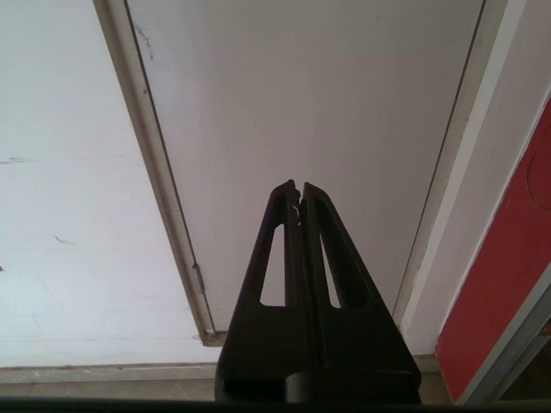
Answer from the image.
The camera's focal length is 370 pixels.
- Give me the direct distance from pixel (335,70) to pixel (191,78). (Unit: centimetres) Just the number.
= 25.2
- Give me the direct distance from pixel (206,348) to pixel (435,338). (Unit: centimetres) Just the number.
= 77.5
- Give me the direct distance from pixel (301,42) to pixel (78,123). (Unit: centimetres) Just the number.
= 43.4
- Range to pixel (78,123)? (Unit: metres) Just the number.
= 0.689
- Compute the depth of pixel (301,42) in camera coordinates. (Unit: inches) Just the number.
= 24.3
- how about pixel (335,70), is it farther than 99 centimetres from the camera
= nope
